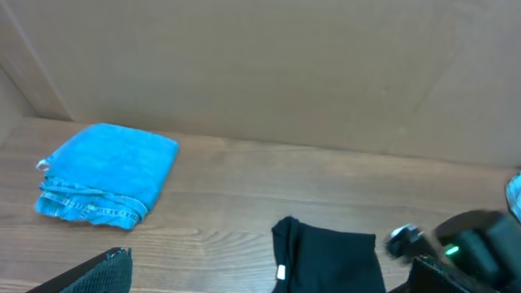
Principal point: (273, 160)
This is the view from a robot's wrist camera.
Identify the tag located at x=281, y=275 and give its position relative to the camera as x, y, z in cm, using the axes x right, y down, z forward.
(1.7, 22.7, 58.4)

